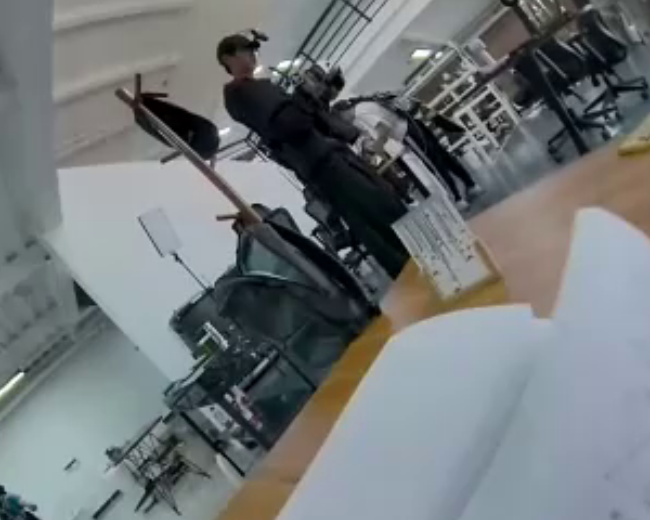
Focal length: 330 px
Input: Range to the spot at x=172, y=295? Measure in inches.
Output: It's roughly 120.7 in from the lens.
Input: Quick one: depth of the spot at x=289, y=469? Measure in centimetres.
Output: The camera is 36.3 cm from the spot at x=289, y=469.
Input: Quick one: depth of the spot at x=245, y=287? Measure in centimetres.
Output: The depth is 80.4 cm.
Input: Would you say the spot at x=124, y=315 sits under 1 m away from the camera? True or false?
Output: False.
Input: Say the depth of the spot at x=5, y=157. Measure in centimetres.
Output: About 165.4 cm.
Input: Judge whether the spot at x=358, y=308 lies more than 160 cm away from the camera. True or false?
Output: False.
